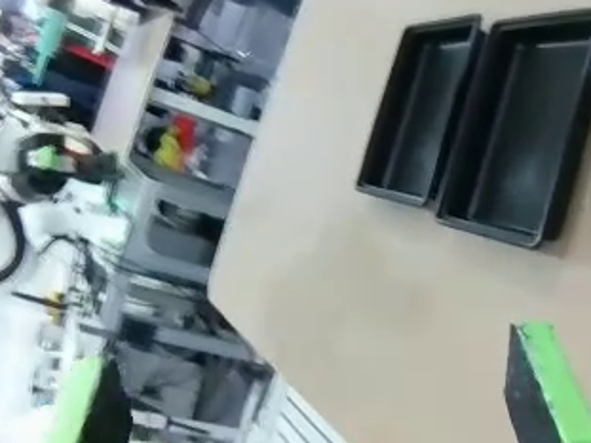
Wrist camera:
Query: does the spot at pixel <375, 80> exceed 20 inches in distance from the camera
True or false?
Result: true
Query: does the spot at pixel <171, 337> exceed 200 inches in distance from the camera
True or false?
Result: false
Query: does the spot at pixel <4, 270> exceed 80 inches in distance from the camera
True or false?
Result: false
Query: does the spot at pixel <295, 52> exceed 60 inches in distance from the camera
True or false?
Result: false
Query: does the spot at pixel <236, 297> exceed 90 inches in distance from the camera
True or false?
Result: false
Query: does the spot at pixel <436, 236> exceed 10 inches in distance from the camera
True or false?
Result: true
